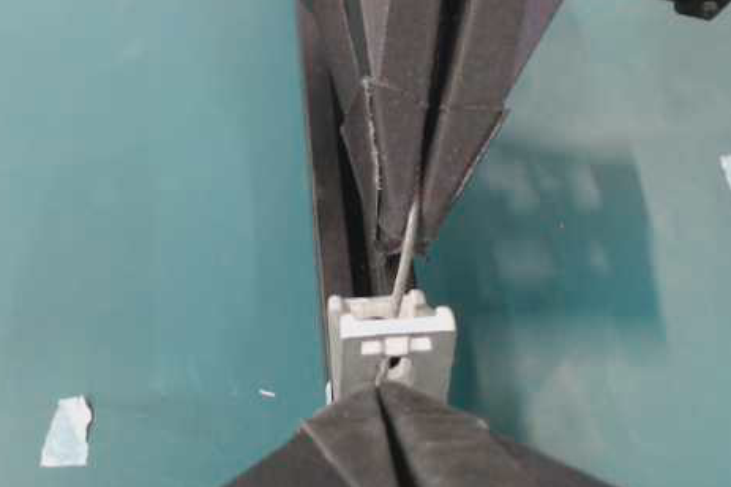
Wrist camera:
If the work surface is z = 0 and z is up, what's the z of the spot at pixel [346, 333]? 64mm
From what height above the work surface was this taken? 198mm
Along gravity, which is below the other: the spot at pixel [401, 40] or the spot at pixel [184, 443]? The spot at pixel [184, 443]
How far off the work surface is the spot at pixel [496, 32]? 101mm
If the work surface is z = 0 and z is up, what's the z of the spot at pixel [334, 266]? 38mm
